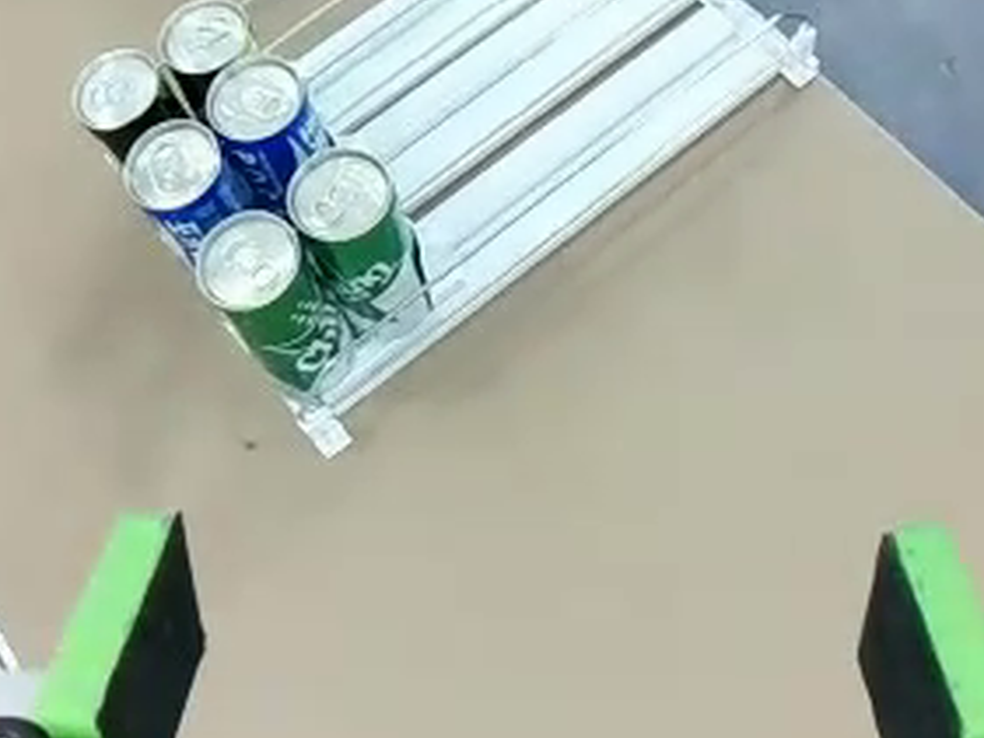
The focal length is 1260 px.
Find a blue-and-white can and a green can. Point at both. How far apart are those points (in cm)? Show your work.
Blue-and-white can: at (267, 120), depth ≈ 62.8 cm
Green can: at (257, 278), depth ≈ 58.9 cm
Difference across the image ≈ 7.7 cm
Depth difference = 62.8 - 58.9 = 3.9 cm
Total distance = √(difference across the image² + depth difference²) = √(7.7² + 3.9²) = 8.6 cm
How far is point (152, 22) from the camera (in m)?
0.849
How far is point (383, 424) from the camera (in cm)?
69.7
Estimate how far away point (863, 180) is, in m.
0.735
